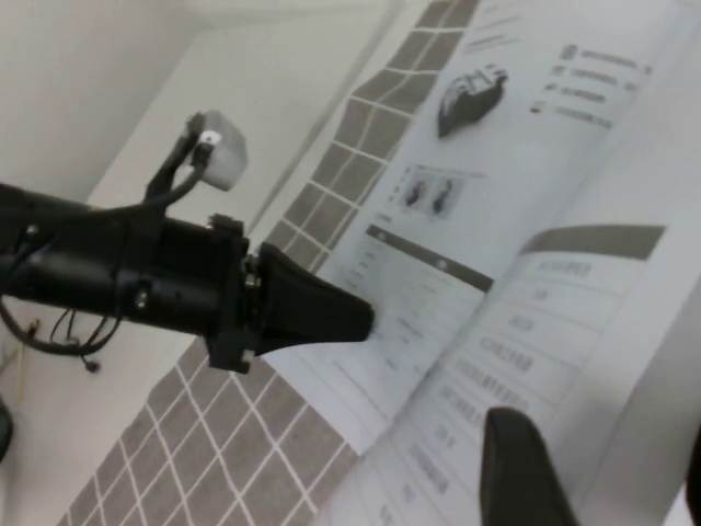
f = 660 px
camera-to-point at (x=401, y=250) distance: 15.3 inches.
measured depth of the point at (x=269, y=213): 21.4 inches.
nearer item, the point at (x=160, y=95) vs the point at (x=48, y=397): The point at (x=48, y=397).
the point at (x=256, y=413) depth (from camera): 17.0 inches.
more distant of the point at (x=42, y=137) / the point at (x=366, y=56): The point at (x=42, y=137).
distance from the point at (x=269, y=213) to the point at (x=256, y=413): 7.1 inches.
estimated 3D distance, the point at (x=401, y=250) to the point at (x=366, y=56): 8.5 inches.
